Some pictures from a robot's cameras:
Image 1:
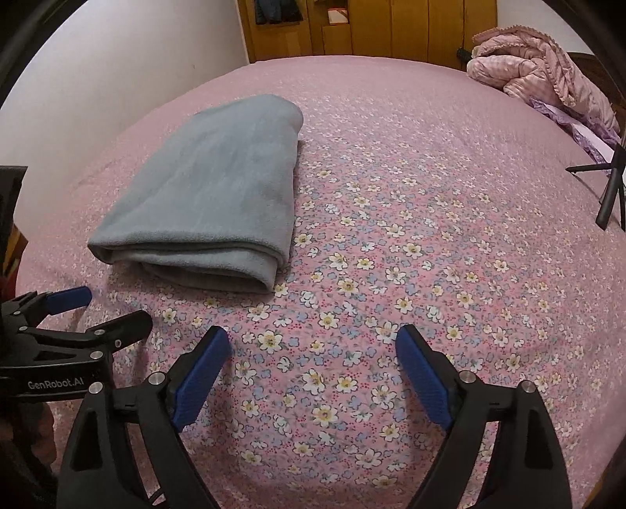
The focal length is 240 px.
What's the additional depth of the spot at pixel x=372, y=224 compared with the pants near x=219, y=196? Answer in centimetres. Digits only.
3.2
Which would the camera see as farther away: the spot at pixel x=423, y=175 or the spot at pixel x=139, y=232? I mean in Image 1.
spot at pixel x=423, y=175
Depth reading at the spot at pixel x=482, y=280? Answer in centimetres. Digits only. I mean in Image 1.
11.8
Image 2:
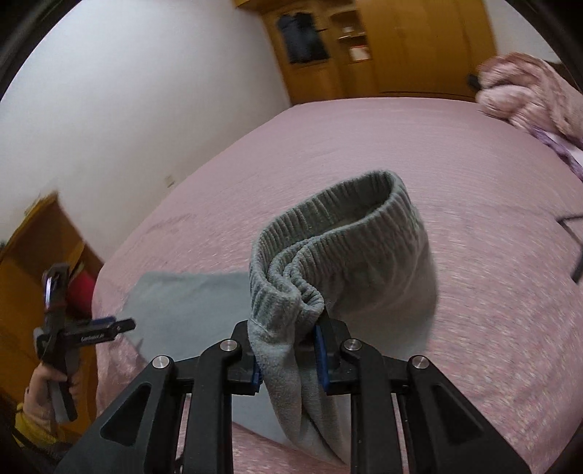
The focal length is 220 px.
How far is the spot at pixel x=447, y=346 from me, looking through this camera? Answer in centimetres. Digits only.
17.0
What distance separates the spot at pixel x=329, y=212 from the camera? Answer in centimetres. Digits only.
13.5
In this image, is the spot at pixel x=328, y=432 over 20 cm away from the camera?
Nope.
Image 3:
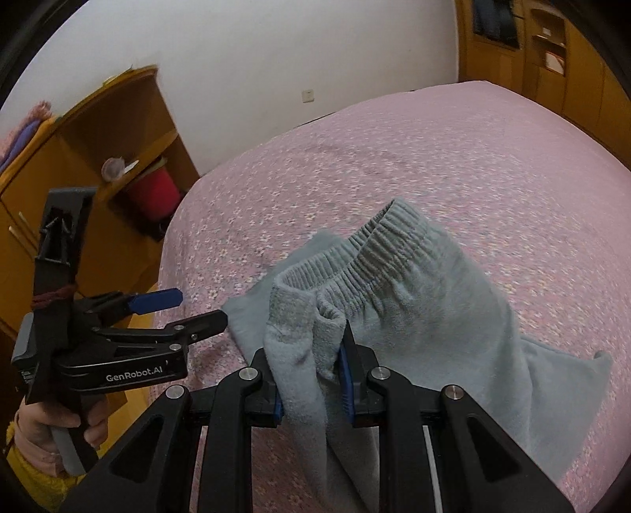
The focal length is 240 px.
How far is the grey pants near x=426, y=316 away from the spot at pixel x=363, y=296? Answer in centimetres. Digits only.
4.1
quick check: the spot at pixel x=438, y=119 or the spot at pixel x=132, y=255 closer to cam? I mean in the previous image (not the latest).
spot at pixel x=132, y=255
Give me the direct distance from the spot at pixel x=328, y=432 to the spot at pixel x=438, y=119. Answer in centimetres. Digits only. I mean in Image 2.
100.9
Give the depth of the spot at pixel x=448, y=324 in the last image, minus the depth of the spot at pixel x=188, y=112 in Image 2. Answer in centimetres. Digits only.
-152.8
